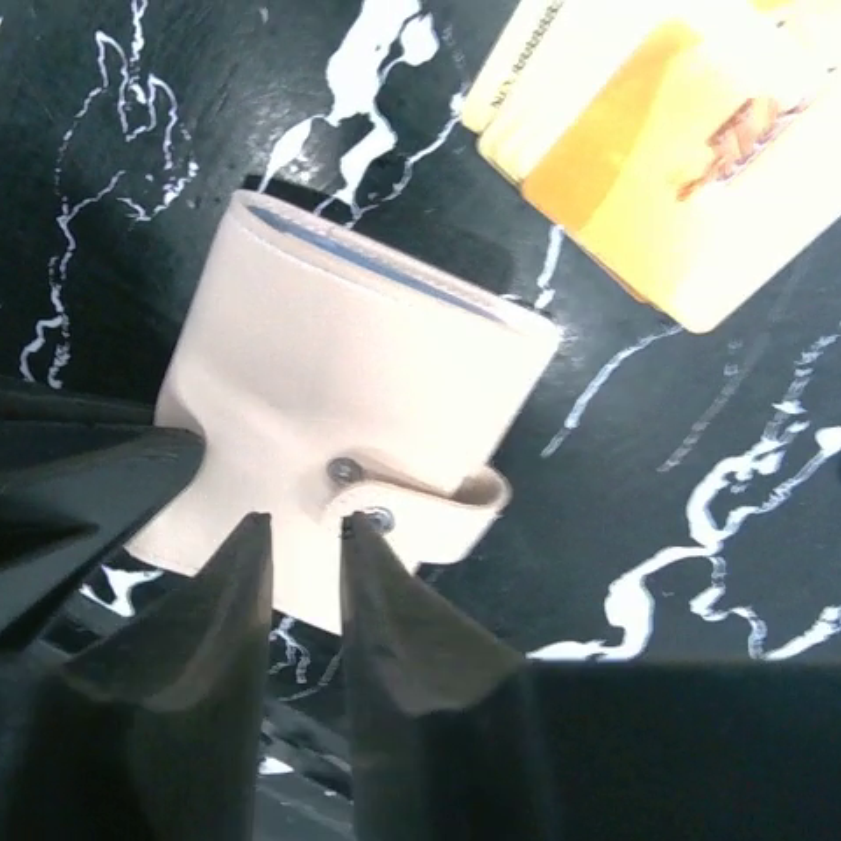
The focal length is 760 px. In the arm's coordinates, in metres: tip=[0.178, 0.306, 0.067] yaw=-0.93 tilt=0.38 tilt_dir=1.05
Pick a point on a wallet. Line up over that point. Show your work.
Wallet: at (356, 368)
Spot straight below the gripper: (327, 434)
Offset right in the picture ≈ 0.007 m
Offset up in the picture ≈ 0.018 m
Picture right, in the arm's axes = (cos(yaw), sin(yaw)) = (cos(-0.93), sin(-0.93)) = (0.598, -0.802)
Picture up, in the arm's axes = (-sin(yaw), cos(yaw)) = (0.802, 0.598)
Move = offset right * picture right + offset up * picture up = 0.007 * (0.598, -0.802) + 0.018 * (0.802, 0.598) = (0.019, 0.005) m
New position = tip + move = (0.178, 0.306) + (0.019, 0.005) = (0.197, 0.311) m
Length of the move = sqrt(0.019^2 + 0.005^2) = 0.01965 m
Lined up to begin with (within 0.02 m)? 0.01965 < 0.02, so yes
